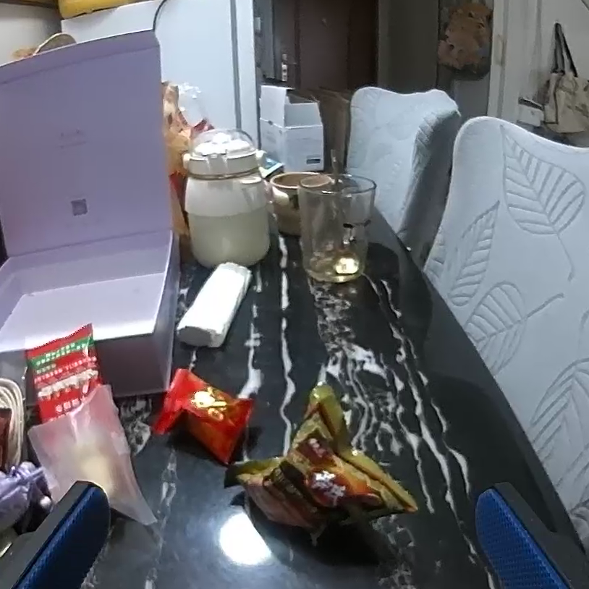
How wide do my fingers need to spread to hold the white jar at (228, 207) in cm? Roughly is fine. Digits only. 9
How far is the white jar at (228, 207) to the red snack packet at (215, 416) in cm? Roughly is fine. Digits only. 27
